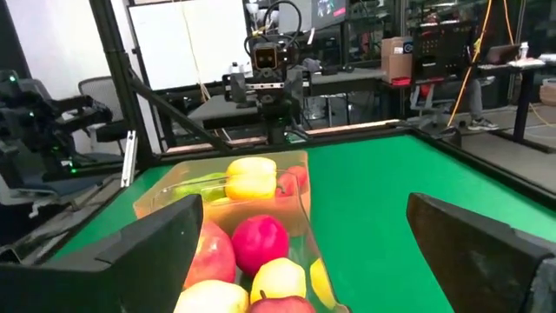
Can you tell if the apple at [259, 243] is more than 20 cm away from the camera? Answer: yes
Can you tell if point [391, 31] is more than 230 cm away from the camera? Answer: yes
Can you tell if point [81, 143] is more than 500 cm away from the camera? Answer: no
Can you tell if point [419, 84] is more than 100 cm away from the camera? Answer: yes
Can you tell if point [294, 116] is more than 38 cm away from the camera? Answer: yes
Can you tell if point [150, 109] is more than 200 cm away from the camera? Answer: yes
